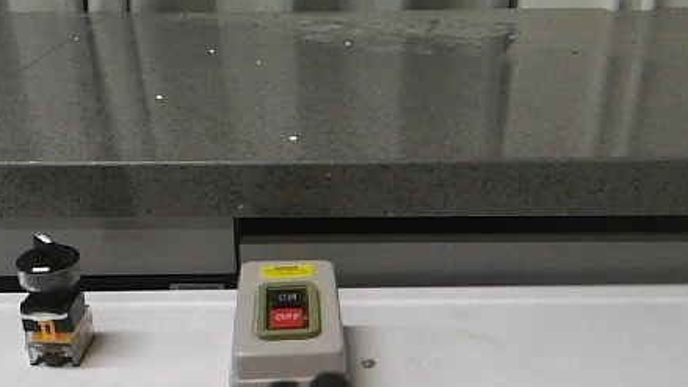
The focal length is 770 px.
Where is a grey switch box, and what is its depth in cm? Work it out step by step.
Pixel: (286, 331)
Endpoints: (233, 346), (344, 343)
Apparent size = √((344 - 233)² + (346 - 343)²) = 111 px
Actual size ≈ 5.7 cm
Depth = focal length × actual size / apparent size = 770 × 5.7 / 111 = 39.5 cm
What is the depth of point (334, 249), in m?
0.552
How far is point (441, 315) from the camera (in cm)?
52.0
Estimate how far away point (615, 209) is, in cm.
52.6
